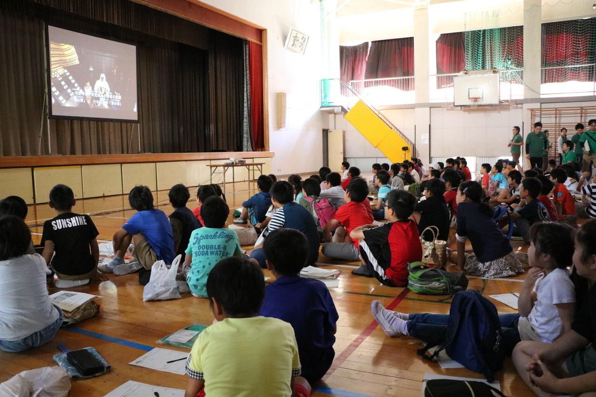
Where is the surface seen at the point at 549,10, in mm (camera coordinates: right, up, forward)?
(8313, 6210, 16297)

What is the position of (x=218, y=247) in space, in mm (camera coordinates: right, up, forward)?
(-540, -332, 3348)

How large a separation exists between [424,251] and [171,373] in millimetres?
2607

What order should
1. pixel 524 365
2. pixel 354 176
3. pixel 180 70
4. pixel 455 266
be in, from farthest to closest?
pixel 180 70 > pixel 354 176 > pixel 455 266 > pixel 524 365

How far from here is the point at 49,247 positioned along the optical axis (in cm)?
356

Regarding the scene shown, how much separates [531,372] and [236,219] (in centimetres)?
490

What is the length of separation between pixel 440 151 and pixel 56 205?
50.5 feet

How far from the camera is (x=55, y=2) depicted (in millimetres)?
8883

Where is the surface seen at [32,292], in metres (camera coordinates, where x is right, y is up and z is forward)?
(-1.39, -0.49, 2.57)

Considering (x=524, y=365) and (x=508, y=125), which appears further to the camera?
(x=508, y=125)

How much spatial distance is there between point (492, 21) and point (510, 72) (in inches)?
80.9

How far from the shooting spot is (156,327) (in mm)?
3018

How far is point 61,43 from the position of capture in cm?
966

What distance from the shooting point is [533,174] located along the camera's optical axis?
255 inches

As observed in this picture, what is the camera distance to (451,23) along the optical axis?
17.4 m

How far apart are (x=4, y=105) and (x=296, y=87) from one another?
29.0 ft

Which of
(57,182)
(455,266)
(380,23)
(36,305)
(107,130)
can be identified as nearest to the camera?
(36,305)

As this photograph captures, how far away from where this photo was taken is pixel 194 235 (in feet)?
11.2

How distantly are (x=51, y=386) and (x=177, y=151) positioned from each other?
12345 mm

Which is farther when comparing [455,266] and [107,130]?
[107,130]

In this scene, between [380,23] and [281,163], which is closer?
[281,163]

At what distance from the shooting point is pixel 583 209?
22.9 feet

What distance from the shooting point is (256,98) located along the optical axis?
14430 mm
